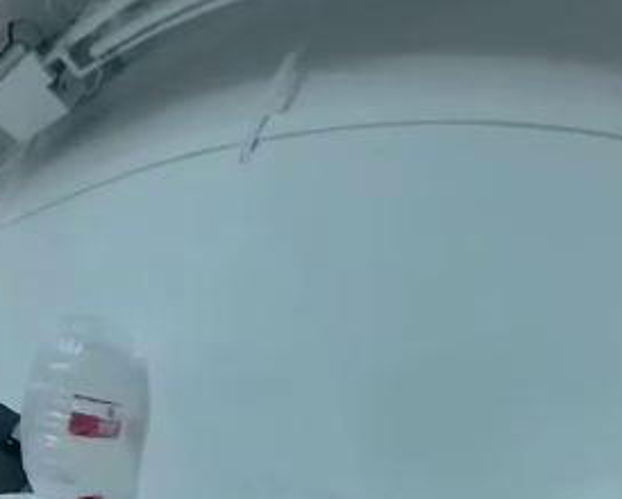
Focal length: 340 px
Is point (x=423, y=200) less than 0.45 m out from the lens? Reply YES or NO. NO
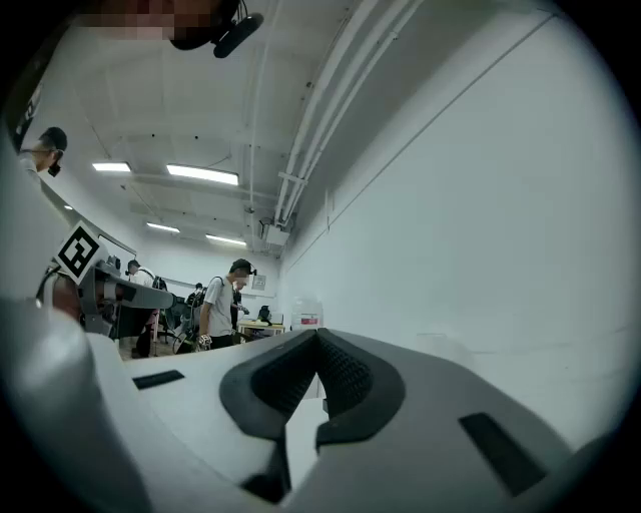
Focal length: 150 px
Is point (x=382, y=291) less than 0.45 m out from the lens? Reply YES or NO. NO
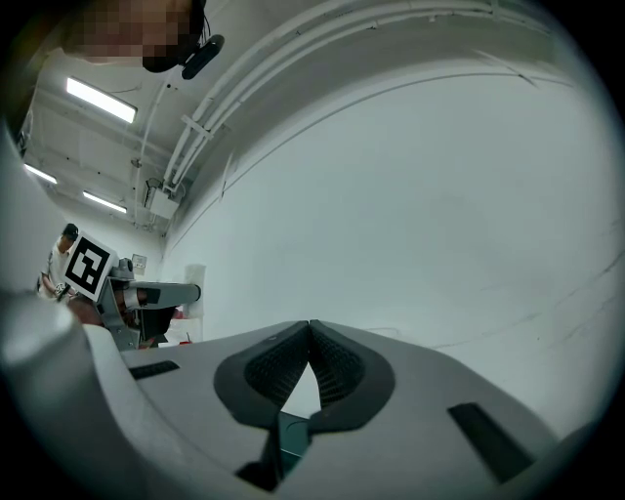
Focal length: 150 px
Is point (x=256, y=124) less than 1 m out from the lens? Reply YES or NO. NO
